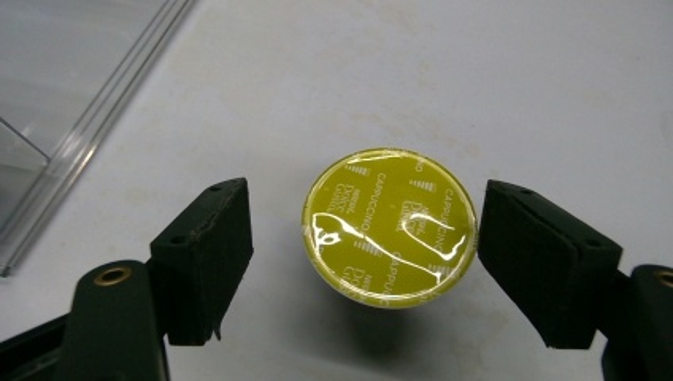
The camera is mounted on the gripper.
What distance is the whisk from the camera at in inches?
There isn't a whisk in this view.
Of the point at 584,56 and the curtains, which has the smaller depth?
This photo doesn't show any curtains.
depth of the point at 324,175
I need it in inches.
4.2 inches.
What's the z-distance of the point at 605,96 from the camera in inches?
7.5 inches.
How much distance separates the camera from the yellow foil-topped coffee capsule in inches?
4.0 inches.
